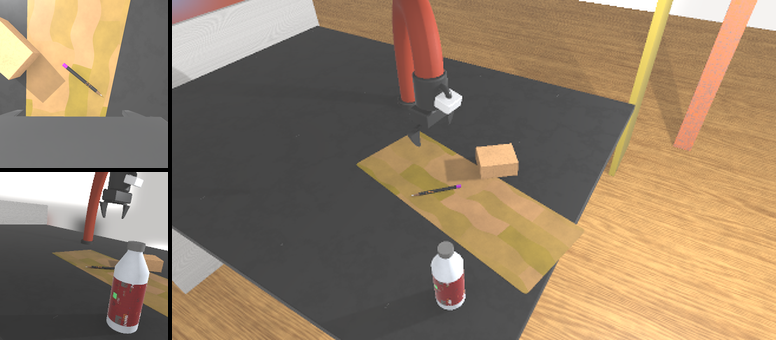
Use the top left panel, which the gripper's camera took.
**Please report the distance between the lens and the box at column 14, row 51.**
~9.3 in

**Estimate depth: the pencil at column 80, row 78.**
~11.4 in

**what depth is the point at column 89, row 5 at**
~10.1 in

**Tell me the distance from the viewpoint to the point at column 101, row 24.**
~10.5 in

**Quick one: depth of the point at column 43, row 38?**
~10.8 in

